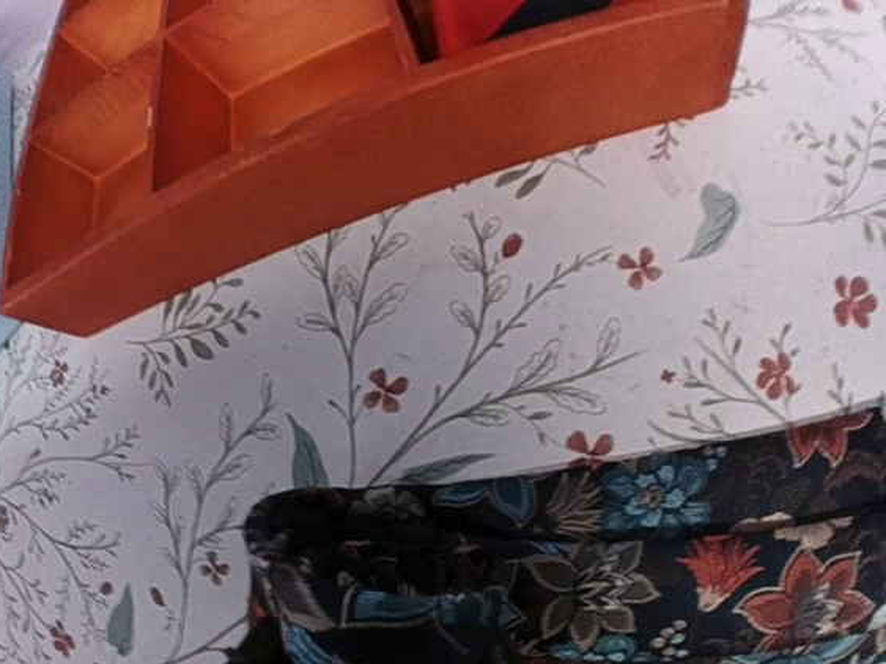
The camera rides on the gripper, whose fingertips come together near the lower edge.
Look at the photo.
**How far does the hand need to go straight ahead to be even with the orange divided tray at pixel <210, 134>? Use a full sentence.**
The gripper's remaining advance to be level with the orange divided tray at pixel <210, 134> is 0.145 m.

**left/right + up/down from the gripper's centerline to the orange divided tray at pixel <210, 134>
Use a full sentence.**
To center the orange divided tray at pixel <210, 134> on the tool axis, the gripper moves 0.065 m to the left and 0.089 m up.

